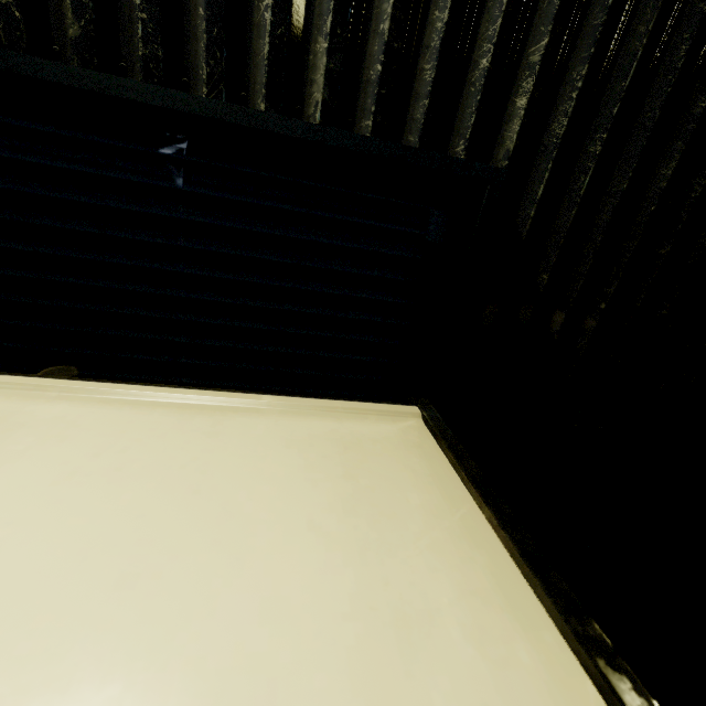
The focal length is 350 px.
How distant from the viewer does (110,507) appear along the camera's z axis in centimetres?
65

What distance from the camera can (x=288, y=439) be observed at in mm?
947

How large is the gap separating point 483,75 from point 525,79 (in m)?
0.14

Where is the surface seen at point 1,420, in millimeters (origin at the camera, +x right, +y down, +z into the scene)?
(-821, 159, 825)

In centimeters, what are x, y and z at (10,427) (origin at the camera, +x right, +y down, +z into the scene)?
(-79, 17, 81)

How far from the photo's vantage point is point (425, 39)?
105cm

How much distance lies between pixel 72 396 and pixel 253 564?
743 mm

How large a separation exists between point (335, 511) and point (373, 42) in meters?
1.28

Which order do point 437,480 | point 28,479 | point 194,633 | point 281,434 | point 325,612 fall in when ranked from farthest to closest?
point 281,434 > point 437,480 > point 28,479 > point 325,612 > point 194,633

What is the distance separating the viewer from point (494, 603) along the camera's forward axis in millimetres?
601

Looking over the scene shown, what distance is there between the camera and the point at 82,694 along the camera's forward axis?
408mm

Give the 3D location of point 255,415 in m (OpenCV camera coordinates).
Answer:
(-0.29, 0.18, 1.03)

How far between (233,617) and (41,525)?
37 centimetres

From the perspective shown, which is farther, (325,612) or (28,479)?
(28,479)

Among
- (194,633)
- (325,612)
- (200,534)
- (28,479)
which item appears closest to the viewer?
(194,633)

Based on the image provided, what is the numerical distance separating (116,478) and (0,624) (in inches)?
11.1

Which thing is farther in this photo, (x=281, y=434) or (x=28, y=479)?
(x=281, y=434)

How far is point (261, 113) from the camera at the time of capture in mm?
1030

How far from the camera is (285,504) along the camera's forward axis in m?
0.73

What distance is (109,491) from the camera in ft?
2.25

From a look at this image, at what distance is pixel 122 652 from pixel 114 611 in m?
0.06

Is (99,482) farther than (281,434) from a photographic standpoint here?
No

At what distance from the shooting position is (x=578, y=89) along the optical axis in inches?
46.1
